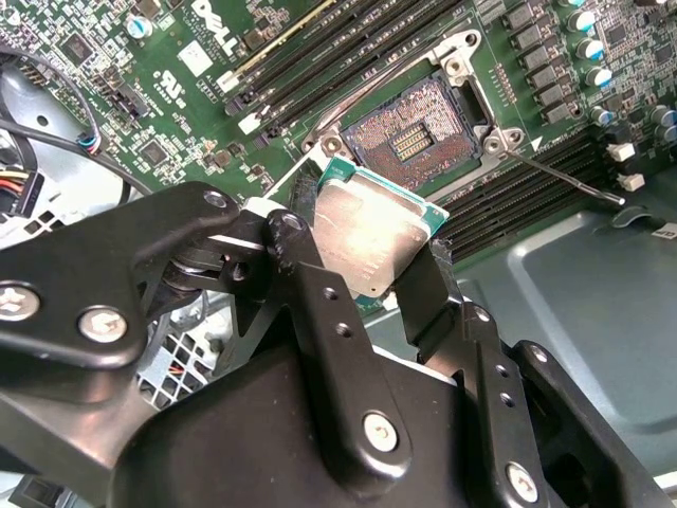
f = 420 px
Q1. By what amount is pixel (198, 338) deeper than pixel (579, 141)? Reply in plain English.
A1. 9.4 cm, approximately.

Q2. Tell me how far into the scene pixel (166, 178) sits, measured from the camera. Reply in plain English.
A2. 23.7 cm.

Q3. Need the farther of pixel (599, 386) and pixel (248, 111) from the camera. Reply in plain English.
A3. Pixel (248, 111), by depth.

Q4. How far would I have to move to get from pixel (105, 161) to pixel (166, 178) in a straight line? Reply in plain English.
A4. roughly 3.2 cm

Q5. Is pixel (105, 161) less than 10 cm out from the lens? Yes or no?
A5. no

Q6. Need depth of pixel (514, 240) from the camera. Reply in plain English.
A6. Close to 25.4 cm.

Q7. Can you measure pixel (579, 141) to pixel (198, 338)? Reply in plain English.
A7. About 28.0 cm apart.

